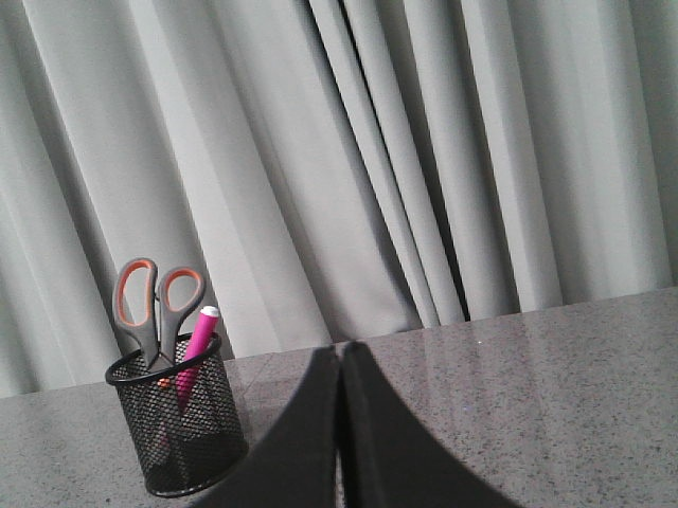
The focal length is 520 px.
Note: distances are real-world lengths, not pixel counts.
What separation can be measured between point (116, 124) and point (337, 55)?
28.5 cm

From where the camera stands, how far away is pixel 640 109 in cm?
53.7

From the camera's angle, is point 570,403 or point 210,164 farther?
point 210,164

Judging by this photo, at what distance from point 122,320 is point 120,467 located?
5.10 inches

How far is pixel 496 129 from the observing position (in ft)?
1.856

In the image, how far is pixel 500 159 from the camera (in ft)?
1.875

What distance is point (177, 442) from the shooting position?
0.391m

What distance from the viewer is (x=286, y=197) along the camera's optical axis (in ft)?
2.137

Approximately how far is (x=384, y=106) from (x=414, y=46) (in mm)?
72

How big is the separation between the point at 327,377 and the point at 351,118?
52.8cm

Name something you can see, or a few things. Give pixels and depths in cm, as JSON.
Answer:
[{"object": "bin", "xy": [175, 429], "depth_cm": 38.9}, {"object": "scissors", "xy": [149, 302], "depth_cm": 45.2}, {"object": "pen", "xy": [196, 347], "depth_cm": 42.7}]

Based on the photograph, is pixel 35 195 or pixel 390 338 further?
pixel 35 195

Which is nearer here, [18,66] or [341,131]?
[341,131]

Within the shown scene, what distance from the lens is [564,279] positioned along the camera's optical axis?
2.008ft

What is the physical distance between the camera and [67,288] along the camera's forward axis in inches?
26.81

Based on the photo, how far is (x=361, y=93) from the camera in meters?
0.584

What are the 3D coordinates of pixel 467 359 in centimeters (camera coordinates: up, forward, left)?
(-11.2, 50.3, -12.1)

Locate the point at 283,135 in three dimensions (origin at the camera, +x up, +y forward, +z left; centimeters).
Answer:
(13.2, 63.6, 7.3)
